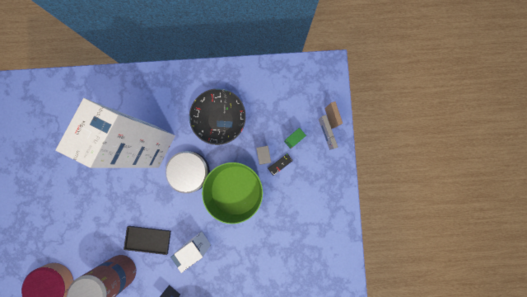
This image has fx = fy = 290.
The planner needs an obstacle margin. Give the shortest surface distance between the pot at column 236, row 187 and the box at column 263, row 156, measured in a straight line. 0.6 inches
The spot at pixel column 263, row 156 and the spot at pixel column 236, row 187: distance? 3.8 inches
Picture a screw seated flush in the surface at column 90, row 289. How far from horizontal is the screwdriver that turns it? 90°
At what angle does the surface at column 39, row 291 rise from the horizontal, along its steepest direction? 0°
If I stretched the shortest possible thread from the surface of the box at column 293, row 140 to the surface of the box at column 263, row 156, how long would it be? 1.4 inches
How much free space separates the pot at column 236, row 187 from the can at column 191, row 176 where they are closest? 0.3 inches
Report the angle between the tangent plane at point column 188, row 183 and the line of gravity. 90°
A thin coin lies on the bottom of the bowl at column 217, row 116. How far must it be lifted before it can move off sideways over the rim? 1.6 inches
